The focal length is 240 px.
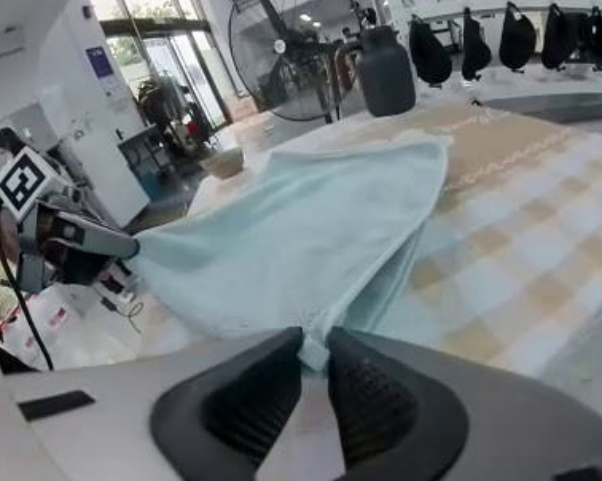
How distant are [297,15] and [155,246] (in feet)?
21.68

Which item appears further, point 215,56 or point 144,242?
point 215,56

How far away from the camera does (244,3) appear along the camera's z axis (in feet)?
14.33

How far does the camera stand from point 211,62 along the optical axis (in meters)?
4.55

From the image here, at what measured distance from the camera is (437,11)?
57.3cm

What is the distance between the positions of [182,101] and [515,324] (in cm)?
454.5

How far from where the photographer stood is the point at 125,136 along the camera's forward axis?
2701 millimetres

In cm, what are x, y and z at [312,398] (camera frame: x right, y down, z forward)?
(0.7, 11.1, 15.5)

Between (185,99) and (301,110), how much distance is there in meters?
3.52

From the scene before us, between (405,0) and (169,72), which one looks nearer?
(405,0)

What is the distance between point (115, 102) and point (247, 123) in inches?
96.23

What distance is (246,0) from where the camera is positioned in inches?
170.30

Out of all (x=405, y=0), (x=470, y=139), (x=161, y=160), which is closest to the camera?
(x=470, y=139)

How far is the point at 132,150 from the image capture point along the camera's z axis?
2720 mm

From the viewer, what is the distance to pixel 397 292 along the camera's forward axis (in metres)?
0.17

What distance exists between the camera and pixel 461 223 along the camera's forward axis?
212 millimetres

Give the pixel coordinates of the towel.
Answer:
(297,233)

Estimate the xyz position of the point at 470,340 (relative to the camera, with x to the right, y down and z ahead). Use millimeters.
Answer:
(113, 71, 138)
